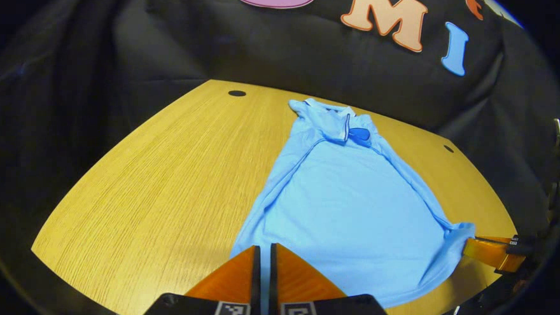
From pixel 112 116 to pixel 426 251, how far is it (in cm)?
102.3

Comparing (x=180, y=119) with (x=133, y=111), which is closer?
(x=180, y=119)

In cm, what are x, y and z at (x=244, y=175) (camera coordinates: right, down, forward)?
(-5.0, 2.8, 28.0)

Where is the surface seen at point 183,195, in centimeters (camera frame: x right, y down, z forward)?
(-12.0, 5.2, 22.9)

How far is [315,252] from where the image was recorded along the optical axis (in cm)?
19.3

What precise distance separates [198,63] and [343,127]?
20.92 inches

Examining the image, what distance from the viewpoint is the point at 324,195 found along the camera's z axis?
0.881 ft

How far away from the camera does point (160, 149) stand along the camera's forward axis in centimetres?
29.1

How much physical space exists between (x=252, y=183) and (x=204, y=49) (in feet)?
1.91

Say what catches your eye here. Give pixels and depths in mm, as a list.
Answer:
- light blue shirt (354,212): 249 mm
- wooden table (161,188): 229 mm

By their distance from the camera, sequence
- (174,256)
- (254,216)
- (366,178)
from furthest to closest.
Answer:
(366,178) → (254,216) → (174,256)

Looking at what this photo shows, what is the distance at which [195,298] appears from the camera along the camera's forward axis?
6.3cm

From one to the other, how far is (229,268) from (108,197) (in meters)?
0.21

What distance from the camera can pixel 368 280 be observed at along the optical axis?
0.17 meters

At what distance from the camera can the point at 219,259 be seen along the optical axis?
17.1 cm

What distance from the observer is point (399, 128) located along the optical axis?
0.59 metres

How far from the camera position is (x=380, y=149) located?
397 millimetres

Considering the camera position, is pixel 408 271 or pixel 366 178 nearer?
pixel 408 271
